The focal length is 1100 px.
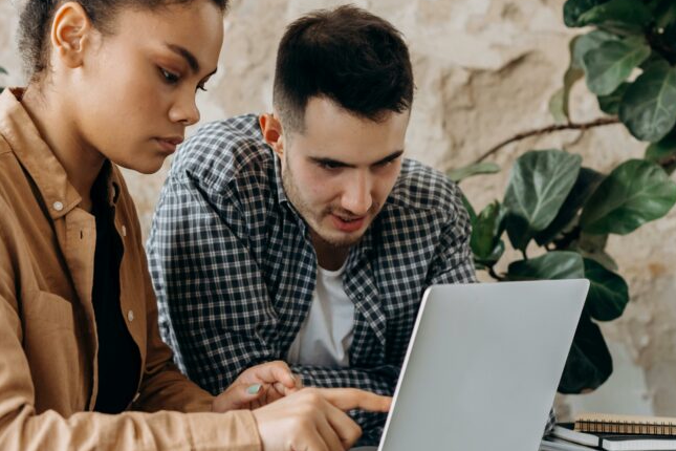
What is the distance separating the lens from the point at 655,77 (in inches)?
90.9

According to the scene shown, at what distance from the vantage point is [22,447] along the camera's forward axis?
1079 millimetres

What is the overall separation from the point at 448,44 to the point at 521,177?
2.12 ft

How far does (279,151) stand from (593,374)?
3.06 ft

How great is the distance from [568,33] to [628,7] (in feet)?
2.07

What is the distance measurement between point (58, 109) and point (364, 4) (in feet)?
5.46

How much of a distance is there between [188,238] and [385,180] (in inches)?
14.0

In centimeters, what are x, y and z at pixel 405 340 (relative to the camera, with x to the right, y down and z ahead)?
(12, 21, 202)

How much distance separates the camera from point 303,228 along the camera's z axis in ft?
6.25

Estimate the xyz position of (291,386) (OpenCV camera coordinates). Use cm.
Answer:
(-6, 22, 149)

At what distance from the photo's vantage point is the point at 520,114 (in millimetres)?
2955

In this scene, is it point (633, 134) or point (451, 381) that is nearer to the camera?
point (451, 381)

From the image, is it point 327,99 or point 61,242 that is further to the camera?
point 327,99

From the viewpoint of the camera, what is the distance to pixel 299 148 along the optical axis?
1.79 m

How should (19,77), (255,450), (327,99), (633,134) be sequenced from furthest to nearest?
(19,77), (633,134), (327,99), (255,450)

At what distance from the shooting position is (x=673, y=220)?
2925 mm

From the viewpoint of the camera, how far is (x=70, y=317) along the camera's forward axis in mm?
1303

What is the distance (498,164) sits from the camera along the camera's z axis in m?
2.99

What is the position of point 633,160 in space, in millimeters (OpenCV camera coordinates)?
(631, -138, 2348)

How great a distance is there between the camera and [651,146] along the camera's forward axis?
253cm

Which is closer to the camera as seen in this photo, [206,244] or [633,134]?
[206,244]

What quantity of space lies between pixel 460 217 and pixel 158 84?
876mm

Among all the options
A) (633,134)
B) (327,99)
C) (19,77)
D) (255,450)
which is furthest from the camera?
(19,77)
